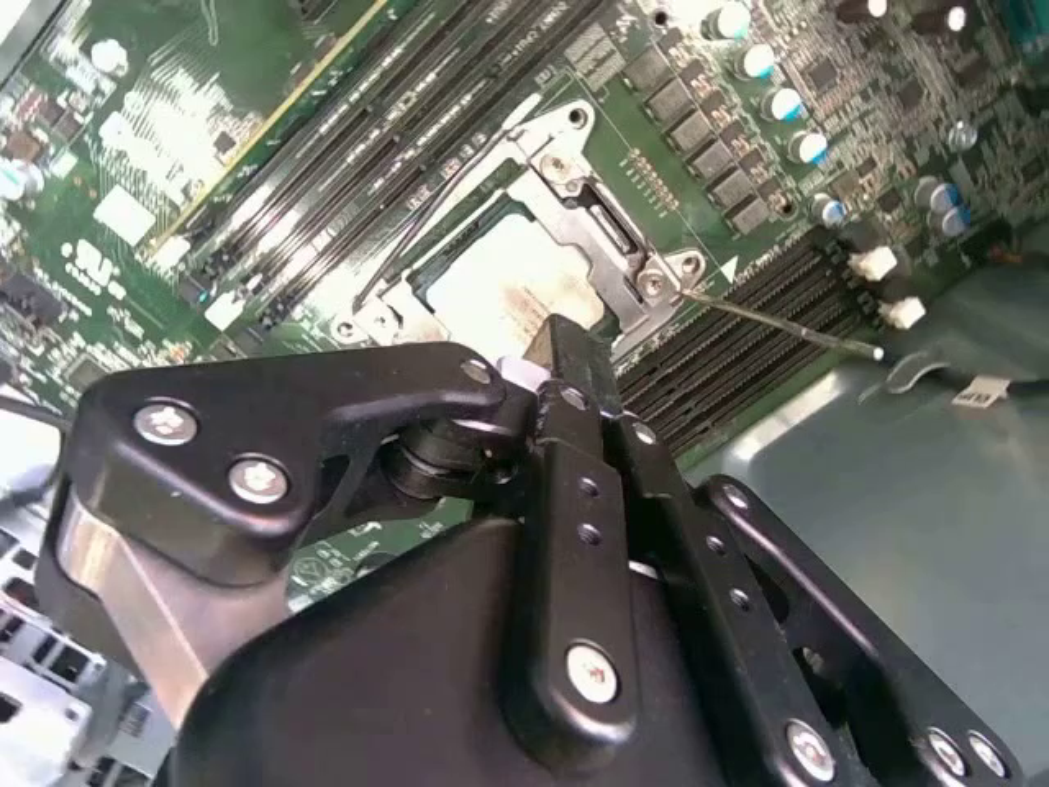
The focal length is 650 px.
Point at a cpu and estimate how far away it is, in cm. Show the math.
Position in the image: (489, 282)
Opposite edges: (436, 318), (582, 257)
Apparent size = √((582 - 436)² + (318 - 257)²) = 158 px
Physical size ≈ 4.8 cm
Distance = focal length · physical size / apparent size = 650 · 4.8 / 158 = 19.7 cm
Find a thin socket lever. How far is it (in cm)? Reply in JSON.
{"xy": [785, 325], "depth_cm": 20.9}
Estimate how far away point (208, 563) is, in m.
0.07
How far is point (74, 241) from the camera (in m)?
0.19
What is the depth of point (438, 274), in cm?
19.5
